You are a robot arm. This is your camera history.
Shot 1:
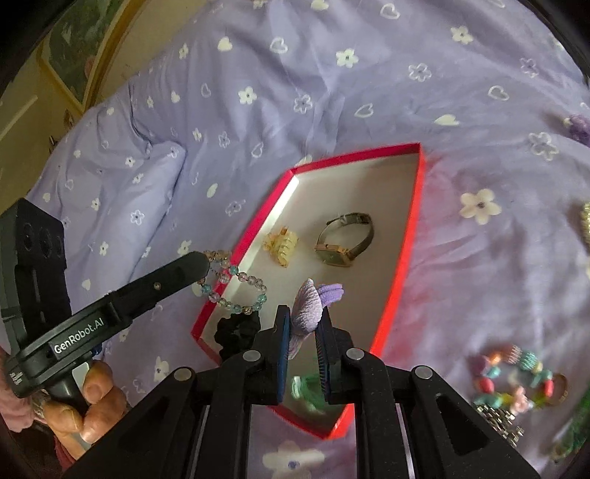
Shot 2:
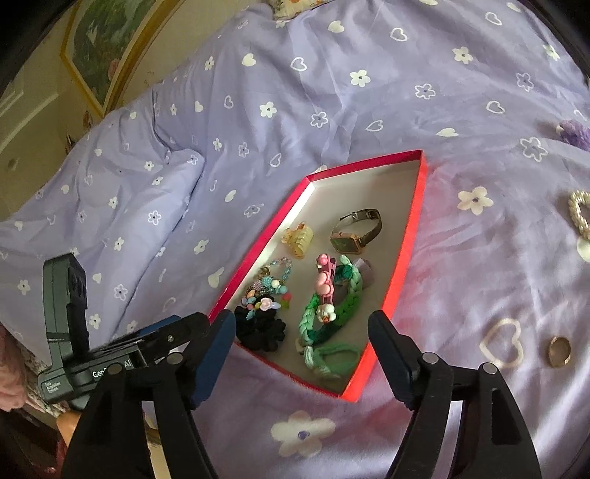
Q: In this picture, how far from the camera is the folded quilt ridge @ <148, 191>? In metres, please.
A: 0.60 m
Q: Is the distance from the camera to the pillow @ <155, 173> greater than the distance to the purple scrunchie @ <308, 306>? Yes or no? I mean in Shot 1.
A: yes
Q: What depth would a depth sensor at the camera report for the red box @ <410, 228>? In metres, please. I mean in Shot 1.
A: 0.16 m
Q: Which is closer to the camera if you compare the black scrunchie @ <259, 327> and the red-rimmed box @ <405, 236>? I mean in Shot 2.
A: the red-rimmed box
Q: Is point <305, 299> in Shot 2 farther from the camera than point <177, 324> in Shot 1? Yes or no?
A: no
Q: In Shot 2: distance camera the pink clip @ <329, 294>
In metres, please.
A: 0.18 m
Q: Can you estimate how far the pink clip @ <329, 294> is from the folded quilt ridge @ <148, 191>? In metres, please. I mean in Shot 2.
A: 0.70 m
